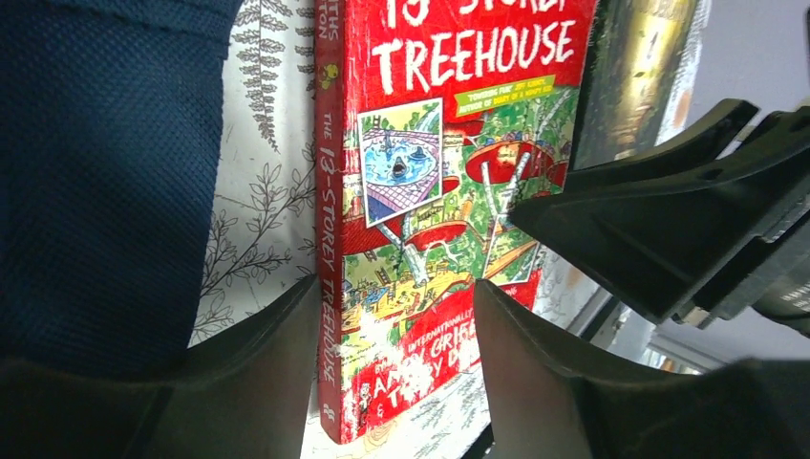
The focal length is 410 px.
Determine whether the book at pixel (451, 76) is within 10 centimetres of the end-effector fingertips.
Answer: yep
